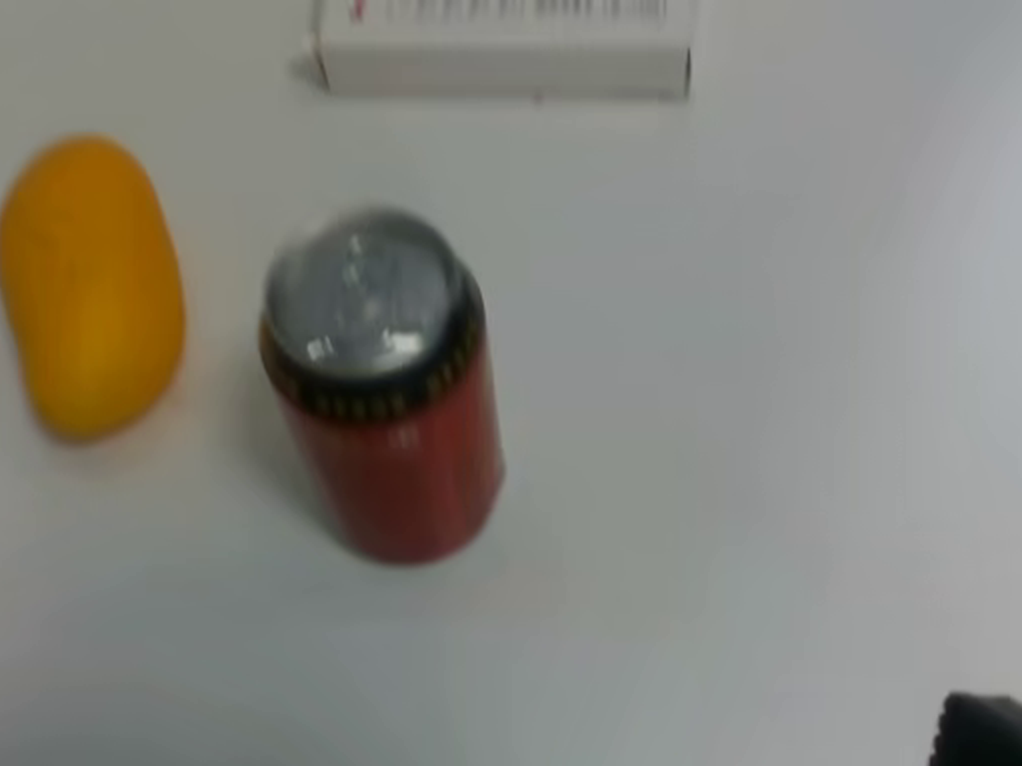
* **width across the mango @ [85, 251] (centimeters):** 6.3
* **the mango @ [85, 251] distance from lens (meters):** 0.421
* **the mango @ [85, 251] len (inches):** 4.1
